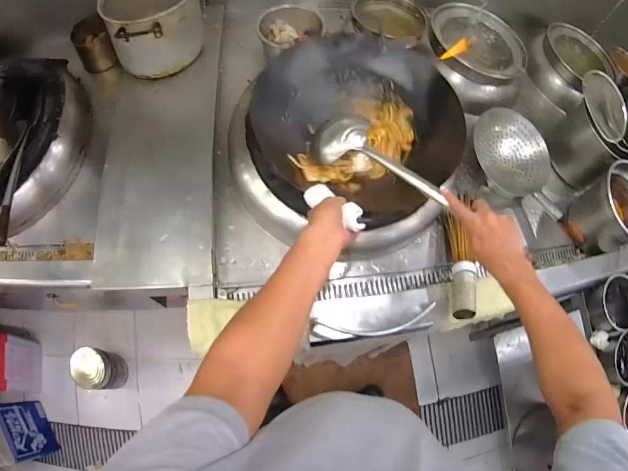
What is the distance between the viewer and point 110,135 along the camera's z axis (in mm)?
920

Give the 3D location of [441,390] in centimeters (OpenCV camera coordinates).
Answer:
(53.8, 68.2, 153.4)

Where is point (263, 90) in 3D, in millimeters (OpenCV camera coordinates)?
(-103, -283, 730)

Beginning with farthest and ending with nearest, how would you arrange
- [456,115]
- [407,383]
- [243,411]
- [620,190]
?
[407,383], [620,190], [456,115], [243,411]

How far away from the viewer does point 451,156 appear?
0.745 m

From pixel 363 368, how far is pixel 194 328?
0.960 meters

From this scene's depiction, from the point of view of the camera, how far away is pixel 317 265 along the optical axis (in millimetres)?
522

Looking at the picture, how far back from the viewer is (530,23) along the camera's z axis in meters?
1.343

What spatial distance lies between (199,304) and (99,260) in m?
0.256

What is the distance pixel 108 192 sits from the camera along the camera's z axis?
2.735 ft

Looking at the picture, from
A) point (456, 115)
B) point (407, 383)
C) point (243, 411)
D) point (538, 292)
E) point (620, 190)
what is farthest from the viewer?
point (407, 383)

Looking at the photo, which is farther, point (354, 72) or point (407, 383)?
point (407, 383)

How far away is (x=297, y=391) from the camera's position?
1459mm

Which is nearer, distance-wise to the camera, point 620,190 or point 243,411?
point 243,411

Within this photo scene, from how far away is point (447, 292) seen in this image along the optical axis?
79.8 centimetres

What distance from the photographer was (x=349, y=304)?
846mm

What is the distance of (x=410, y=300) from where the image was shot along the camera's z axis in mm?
791

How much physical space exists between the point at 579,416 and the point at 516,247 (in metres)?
0.272

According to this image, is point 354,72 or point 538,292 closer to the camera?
point 538,292

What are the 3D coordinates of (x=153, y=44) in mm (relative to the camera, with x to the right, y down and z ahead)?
(-410, -464, 832)

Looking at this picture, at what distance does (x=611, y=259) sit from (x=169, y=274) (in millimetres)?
1128

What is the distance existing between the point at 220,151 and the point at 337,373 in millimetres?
1001

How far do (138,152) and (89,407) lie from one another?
4.055 feet
